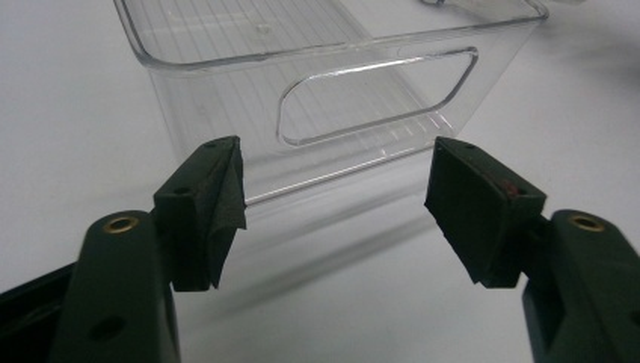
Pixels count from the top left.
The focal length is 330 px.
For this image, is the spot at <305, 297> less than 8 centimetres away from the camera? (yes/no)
No.
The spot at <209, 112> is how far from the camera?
About 10.5 centimetres.
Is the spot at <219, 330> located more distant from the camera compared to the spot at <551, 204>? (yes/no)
No.
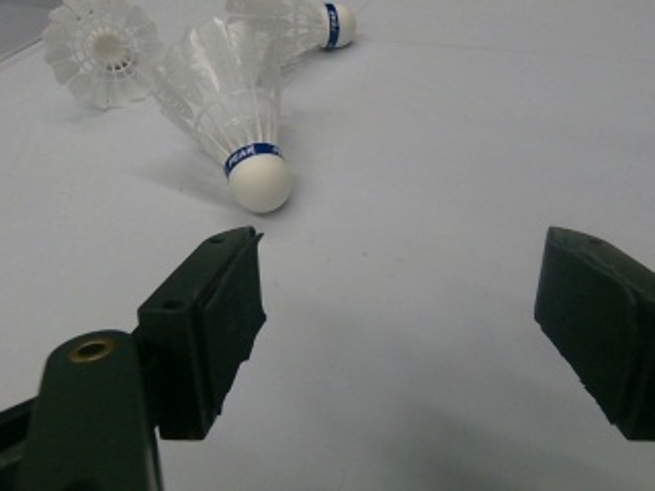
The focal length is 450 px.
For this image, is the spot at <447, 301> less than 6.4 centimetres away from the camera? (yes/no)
No.
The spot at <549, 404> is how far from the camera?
About 12.0 centimetres.
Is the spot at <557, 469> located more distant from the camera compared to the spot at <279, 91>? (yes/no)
No.
